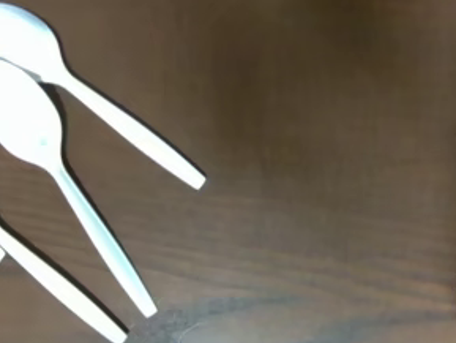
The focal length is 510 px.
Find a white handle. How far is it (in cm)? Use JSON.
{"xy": [108, 245], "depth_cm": 29.6}
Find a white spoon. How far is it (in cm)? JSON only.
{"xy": [19, 109], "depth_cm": 28.8}
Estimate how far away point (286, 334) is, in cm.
29.5
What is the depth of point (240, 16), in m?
0.293
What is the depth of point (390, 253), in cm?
29.3
